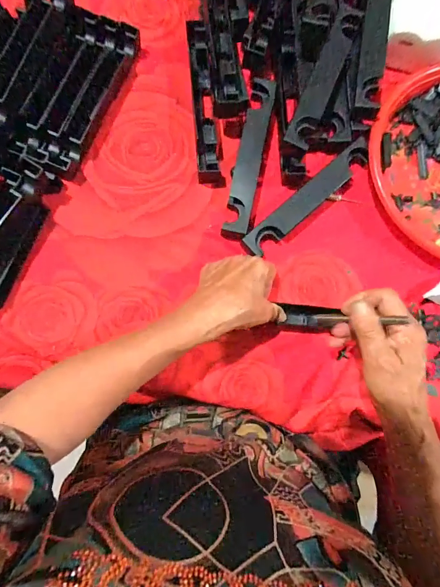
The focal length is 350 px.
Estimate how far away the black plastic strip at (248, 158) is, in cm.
41.2
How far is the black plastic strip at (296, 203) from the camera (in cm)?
40.8
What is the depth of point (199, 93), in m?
0.412
